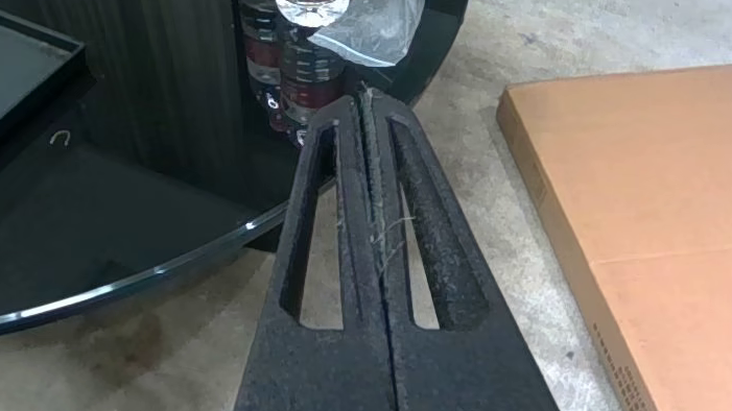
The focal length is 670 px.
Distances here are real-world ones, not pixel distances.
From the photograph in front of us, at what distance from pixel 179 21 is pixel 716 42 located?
105.4 cm

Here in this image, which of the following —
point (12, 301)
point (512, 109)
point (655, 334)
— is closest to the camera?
point (12, 301)

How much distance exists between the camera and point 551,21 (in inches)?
49.20

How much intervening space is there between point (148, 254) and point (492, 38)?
0.920m

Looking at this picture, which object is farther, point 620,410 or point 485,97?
point 485,97

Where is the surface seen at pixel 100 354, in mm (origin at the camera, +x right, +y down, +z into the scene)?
(-330, 185, 829)

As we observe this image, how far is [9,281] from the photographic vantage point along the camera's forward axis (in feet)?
1.308

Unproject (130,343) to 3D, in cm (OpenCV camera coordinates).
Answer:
(-29.7, 17.4, 84.2)

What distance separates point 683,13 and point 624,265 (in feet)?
2.201

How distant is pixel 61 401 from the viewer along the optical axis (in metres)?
0.791

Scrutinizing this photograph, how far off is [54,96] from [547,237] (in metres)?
0.685

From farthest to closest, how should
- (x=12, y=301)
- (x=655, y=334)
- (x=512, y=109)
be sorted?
(x=512, y=109), (x=655, y=334), (x=12, y=301)

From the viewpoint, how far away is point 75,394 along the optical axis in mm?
796

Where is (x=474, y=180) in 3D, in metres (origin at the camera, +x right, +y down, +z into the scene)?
(0.156, -0.037, 0.995)

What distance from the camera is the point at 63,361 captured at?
0.820m

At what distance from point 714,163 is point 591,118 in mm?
172

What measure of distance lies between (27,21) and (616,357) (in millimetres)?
720

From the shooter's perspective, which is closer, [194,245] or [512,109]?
[194,245]

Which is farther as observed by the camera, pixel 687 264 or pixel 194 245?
pixel 687 264

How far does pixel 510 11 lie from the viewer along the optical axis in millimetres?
1262

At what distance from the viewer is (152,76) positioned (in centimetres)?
51.7

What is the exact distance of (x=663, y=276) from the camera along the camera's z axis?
2.815 ft

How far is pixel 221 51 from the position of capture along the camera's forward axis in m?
0.539
